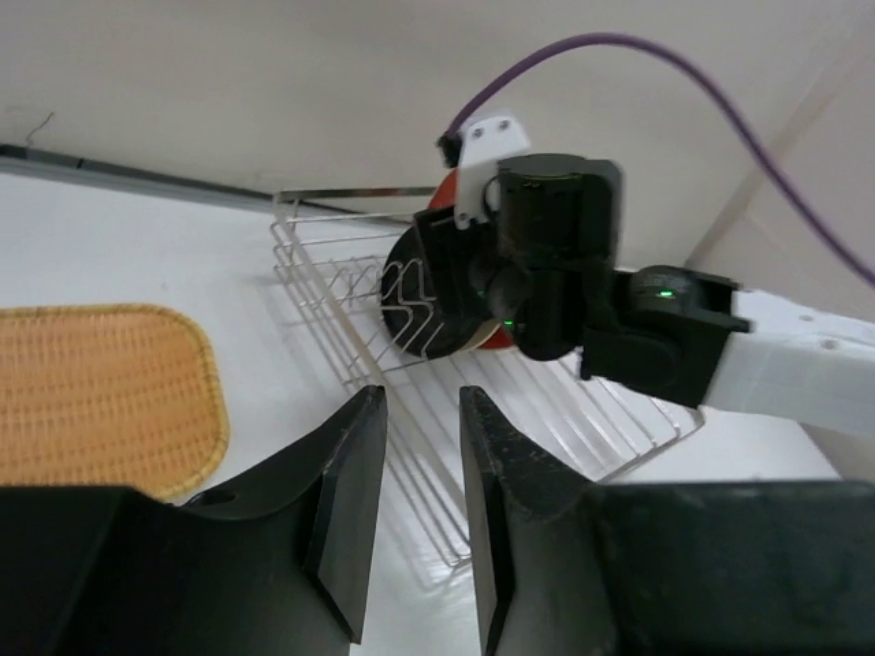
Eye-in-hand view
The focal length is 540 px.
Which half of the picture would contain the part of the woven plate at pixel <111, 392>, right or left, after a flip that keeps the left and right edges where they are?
left
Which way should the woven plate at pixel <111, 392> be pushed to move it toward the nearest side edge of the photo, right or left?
left
